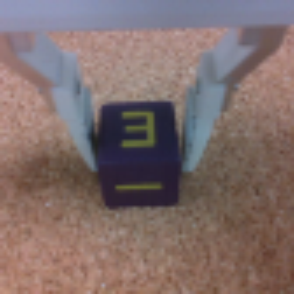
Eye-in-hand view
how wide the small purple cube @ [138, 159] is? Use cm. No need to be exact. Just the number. 3
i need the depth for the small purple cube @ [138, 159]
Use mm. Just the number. 149
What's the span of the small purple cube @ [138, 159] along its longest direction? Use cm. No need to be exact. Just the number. 5
